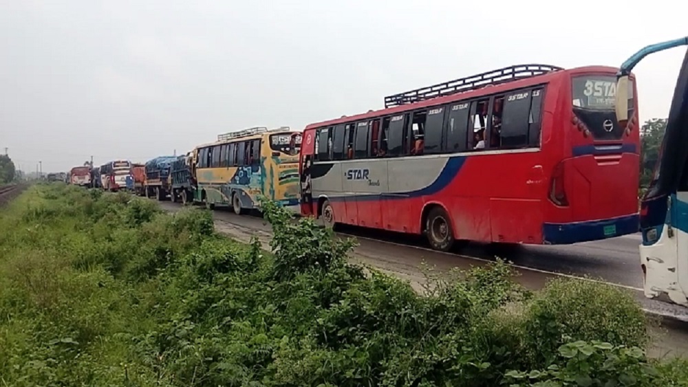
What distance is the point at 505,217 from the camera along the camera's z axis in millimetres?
9633

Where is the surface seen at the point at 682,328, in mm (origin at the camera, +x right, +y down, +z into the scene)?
(3532, 1413, 5762)

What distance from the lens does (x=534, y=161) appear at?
8883mm

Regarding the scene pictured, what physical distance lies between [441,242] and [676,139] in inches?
253

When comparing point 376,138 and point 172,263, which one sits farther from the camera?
point 376,138

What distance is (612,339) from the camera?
3596mm

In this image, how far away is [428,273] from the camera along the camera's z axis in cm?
583

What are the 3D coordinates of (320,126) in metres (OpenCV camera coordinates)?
(-0.67, -1.97, 16.12)

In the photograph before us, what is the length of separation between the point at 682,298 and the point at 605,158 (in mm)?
3785

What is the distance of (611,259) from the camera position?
9977mm

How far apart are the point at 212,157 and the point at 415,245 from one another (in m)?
15.5

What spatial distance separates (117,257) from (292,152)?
10271mm

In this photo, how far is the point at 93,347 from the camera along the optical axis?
6.04 metres

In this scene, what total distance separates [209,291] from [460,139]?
573 centimetres

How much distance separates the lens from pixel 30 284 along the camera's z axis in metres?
7.80

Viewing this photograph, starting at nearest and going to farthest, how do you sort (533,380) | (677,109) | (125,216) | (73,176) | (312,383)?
(533,380) → (312,383) → (677,109) → (125,216) → (73,176)

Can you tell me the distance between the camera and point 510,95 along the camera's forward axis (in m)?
9.52

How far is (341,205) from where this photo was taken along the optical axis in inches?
602

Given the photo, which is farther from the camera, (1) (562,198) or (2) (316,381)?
(1) (562,198)

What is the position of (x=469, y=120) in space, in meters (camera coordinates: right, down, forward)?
(2.37, -1.38, 10.45)

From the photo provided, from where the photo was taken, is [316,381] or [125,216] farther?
[125,216]

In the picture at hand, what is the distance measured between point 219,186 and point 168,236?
46.5 ft

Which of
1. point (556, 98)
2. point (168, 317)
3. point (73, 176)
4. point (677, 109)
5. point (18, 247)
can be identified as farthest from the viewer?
point (73, 176)
